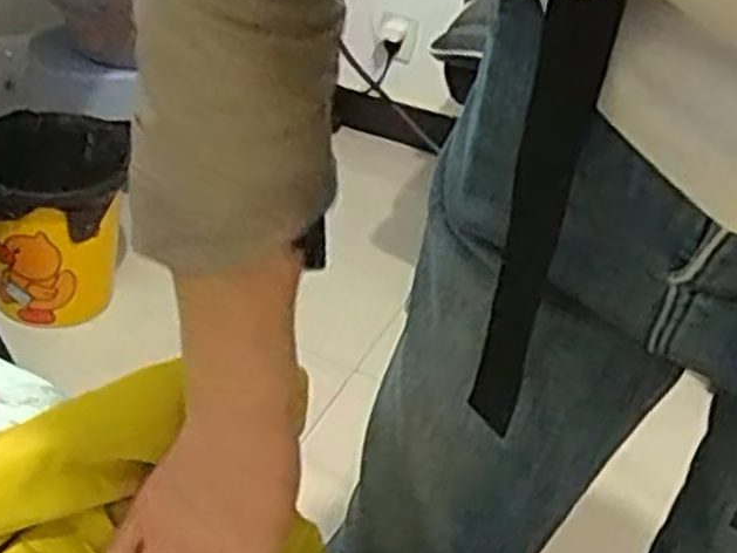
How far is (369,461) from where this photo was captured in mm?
598

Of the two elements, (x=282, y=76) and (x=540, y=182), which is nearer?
(x=282, y=76)

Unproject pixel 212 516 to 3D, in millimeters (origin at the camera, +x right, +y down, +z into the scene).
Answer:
(-74, 114, 424)

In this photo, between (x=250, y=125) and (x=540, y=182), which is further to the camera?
(x=540, y=182)

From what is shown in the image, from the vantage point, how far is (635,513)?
60.6 centimetres

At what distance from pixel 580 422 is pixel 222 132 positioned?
0.949 ft

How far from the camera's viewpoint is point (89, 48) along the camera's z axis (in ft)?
5.054

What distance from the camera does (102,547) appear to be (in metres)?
0.450

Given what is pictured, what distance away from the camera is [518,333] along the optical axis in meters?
0.442

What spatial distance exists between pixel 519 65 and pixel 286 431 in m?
0.205

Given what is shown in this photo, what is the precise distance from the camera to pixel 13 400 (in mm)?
578

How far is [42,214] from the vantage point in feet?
4.166

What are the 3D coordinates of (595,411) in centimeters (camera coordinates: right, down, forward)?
(12.5, 7.8, 54.3)

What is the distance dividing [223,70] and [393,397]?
11.38 inches

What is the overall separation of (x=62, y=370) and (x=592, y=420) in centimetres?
102.6

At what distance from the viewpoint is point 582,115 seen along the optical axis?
394 mm

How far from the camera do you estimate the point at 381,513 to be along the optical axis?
0.583m

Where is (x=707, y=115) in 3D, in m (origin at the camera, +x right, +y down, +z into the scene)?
(0.120, -0.057, 0.363)

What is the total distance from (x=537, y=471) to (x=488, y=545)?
6.6 cm
